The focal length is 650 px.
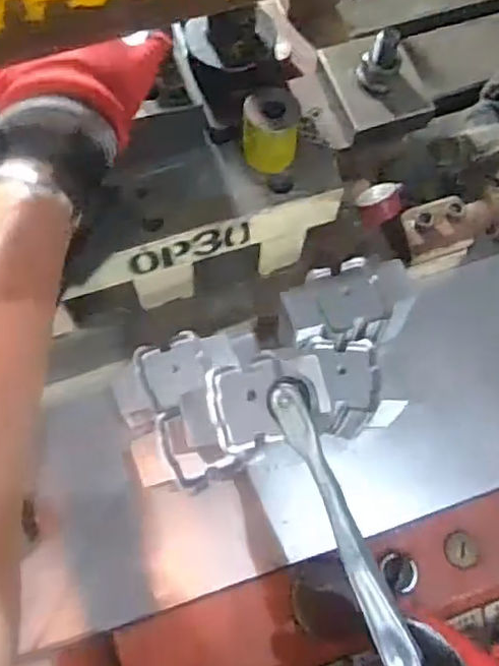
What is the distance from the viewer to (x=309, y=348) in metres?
0.51

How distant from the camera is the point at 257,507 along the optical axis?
0.55 metres

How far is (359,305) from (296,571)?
221mm

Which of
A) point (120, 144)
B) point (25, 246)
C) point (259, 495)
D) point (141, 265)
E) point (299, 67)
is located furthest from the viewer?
point (299, 67)

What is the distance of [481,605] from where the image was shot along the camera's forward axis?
0.54 meters

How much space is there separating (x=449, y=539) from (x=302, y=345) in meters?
0.21

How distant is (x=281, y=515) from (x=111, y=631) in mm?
164

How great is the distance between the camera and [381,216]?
1.943ft

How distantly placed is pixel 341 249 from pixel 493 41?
0.34m

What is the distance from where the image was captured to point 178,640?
50.6 cm

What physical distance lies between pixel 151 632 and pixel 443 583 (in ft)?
0.79

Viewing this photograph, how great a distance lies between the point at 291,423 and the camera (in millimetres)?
394

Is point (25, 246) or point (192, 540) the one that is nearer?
point (25, 246)

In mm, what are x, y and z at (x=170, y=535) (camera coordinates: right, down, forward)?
(-67, 170, 542)

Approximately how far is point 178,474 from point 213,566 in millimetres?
100

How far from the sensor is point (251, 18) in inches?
19.40

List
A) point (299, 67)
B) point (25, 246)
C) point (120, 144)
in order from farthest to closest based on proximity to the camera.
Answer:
point (299, 67), point (120, 144), point (25, 246)

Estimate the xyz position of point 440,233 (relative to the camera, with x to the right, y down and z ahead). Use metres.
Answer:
(0.163, -0.085, 0.561)

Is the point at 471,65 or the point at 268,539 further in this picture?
the point at 471,65

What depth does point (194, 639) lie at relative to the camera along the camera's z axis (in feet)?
1.67

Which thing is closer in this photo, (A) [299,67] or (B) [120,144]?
(B) [120,144]

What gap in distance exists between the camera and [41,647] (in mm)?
477

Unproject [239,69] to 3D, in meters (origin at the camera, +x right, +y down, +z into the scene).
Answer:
(-0.008, -0.201, 0.495)
